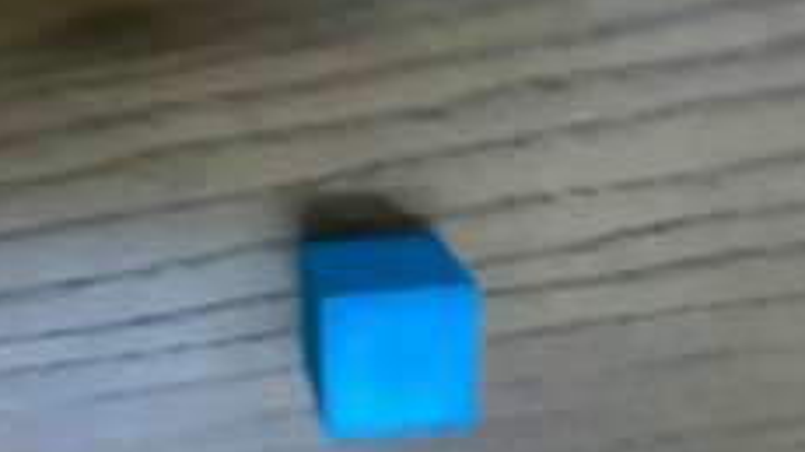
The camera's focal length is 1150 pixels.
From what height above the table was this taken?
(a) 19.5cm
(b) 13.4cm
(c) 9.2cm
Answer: a
